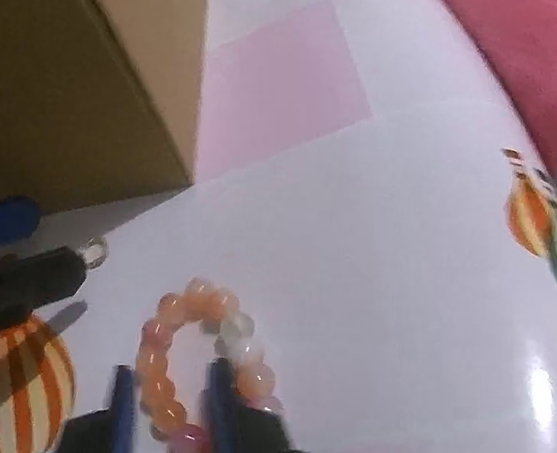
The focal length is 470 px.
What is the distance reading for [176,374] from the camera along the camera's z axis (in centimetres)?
13.3

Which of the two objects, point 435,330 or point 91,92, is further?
point 91,92

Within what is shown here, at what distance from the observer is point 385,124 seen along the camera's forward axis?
0.517 feet

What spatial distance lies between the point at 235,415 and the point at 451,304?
0.061 m

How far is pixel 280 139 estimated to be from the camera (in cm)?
17.5

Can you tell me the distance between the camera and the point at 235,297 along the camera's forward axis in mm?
141

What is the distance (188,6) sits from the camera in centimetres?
22.2

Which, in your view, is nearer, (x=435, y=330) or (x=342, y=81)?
(x=435, y=330)

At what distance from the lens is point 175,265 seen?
0.517ft

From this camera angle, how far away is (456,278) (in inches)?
4.64

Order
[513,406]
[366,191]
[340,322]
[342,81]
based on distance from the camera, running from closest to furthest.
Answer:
[513,406], [340,322], [366,191], [342,81]

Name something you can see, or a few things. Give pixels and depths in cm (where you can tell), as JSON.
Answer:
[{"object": "open cardboard box", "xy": [20, 65], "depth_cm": 12.4}, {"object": "ring", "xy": [94, 252]}, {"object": "orange bead bracelet", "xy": [172, 363]}]

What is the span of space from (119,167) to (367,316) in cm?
10.6

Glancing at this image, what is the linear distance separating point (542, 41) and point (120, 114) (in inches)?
6.39

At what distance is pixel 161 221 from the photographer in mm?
172

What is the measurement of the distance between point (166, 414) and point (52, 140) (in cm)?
10.3

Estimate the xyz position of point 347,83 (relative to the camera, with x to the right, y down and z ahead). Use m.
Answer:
(0.029, -0.055, 0.176)

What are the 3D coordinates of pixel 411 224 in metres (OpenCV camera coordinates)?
(0.039, -0.001, 0.132)
